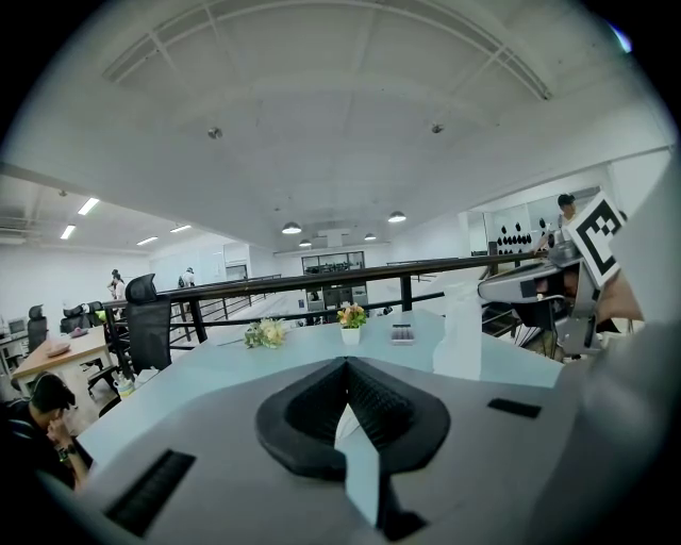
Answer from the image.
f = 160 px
Operator: What is the distance between the camera and the spot at (305, 205)?
A) 2.1 m B) 1.4 m C) 4.7 m D) 3.2 m
Robot: C)
Operator: How far away does the spot at (316, 154) sit from the point where this was shot?
A) 2.8 m B) 5.2 m
Robot: A)
Operator: Is the separation between the spot at (418, 215) and the camera under 11 m?
A) Yes B) No
Robot: A)
Operator: Is the spot at (215, 249) out past 7 m from the camera?
A) Yes B) No
Robot: B)
